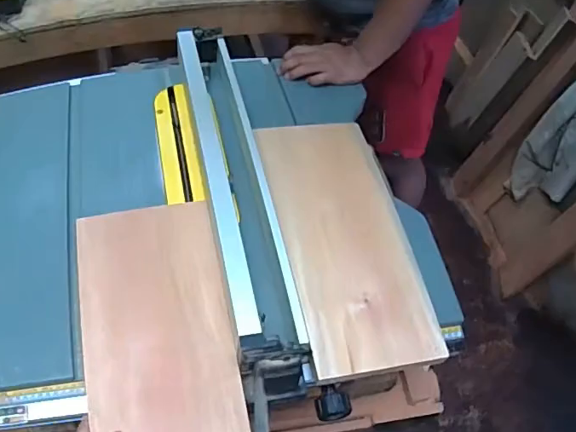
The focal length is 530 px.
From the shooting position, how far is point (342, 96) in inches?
36.18

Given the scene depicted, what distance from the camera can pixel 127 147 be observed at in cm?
78.3

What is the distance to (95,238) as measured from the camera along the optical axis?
25.17 inches

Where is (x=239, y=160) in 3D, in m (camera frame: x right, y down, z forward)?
(-0.068, -0.080, 0.760)

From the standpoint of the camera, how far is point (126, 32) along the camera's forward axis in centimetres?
108.3

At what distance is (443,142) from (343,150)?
1456 millimetres

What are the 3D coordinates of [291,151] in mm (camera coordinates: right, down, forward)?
(6, -94, 768)

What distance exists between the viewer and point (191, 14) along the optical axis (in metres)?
1.123

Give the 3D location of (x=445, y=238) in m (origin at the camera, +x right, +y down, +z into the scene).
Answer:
(0.599, 0.063, 1.948)

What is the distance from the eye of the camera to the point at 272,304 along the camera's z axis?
61.7cm

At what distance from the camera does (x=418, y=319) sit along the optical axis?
649 millimetres

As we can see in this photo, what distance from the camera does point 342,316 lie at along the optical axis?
63.7 cm

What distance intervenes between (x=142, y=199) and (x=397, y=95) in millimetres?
633

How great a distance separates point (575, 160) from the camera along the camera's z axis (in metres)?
1.582
